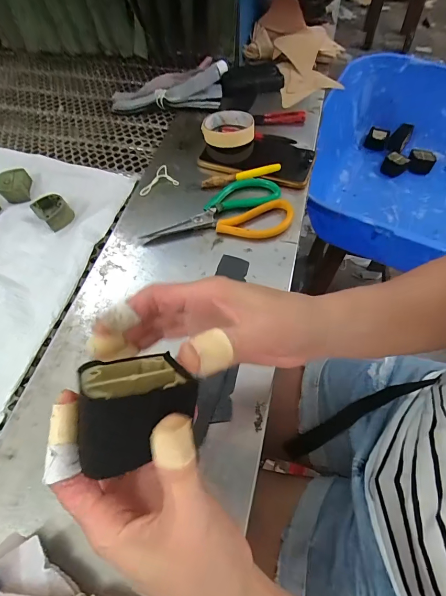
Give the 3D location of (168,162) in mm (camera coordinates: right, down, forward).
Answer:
(-81, -201, 497)

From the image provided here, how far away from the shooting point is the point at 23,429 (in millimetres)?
309

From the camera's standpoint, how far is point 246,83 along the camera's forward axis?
592mm

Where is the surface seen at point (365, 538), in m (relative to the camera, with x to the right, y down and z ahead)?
(0.147, 0.248, 0.344)

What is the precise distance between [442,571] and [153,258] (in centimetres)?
38.6

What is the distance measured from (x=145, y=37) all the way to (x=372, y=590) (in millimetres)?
841

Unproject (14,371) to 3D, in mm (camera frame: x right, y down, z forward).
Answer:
(-218, 77, 353)

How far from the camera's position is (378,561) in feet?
1.09

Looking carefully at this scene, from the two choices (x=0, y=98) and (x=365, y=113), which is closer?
(x=0, y=98)

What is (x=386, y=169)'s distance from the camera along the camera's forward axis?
0.84 m

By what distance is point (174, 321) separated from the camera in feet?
0.75

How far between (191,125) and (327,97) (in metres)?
0.40

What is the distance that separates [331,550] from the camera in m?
0.35

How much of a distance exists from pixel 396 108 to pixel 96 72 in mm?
729

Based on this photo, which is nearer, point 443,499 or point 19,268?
point 443,499

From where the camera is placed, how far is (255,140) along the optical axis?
1.704 feet

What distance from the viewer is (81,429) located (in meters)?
0.18

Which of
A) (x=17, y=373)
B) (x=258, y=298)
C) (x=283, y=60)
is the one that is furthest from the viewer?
(x=283, y=60)

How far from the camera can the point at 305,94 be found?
56.8cm

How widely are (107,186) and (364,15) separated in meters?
2.42

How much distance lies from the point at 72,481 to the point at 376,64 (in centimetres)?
99.1

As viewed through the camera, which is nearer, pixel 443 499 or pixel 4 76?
pixel 443 499

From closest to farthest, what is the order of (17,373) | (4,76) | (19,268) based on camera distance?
(17,373)
(19,268)
(4,76)
